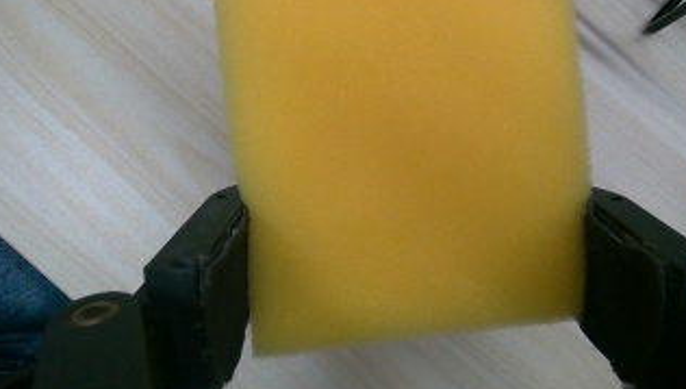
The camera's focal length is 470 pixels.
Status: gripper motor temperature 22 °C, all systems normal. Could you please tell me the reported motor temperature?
22 °C
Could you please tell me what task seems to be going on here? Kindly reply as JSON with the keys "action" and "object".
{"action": "gripping", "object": "yellow sponge or foam block"}
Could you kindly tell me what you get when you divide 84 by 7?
Dividing 84 by 7 gives 12.
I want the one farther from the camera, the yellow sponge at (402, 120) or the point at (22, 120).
the point at (22, 120)
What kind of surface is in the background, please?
A pale wood-grain surface
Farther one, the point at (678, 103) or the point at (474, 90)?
the point at (678, 103)
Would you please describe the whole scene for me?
A yellow, spongy block is held between two black gripper fingers, filling much of the view. Behind it is a pale surface with a wood-grain look. A bit of dark blue fabric shows at the left edge, and part of a thin black item is visible in the top right corner.
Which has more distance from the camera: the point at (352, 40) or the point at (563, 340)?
the point at (563, 340)
